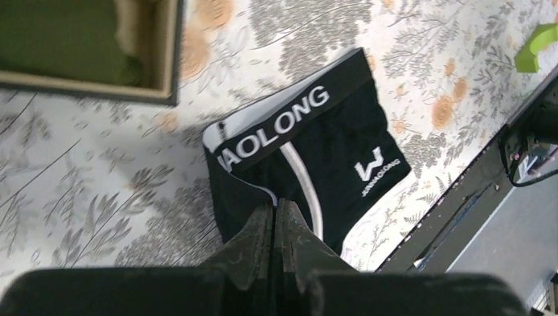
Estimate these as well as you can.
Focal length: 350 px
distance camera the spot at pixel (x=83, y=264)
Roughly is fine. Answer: 25 centimetres
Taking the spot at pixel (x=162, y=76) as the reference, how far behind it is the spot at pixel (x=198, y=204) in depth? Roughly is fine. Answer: 8 centimetres
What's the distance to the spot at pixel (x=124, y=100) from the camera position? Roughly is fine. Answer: 20 centimetres
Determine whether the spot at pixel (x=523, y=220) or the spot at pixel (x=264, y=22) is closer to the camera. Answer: The spot at pixel (x=264, y=22)
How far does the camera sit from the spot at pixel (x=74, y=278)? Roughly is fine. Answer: 3 centimetres
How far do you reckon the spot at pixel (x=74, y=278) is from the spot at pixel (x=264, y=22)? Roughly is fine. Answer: 27 centimetres
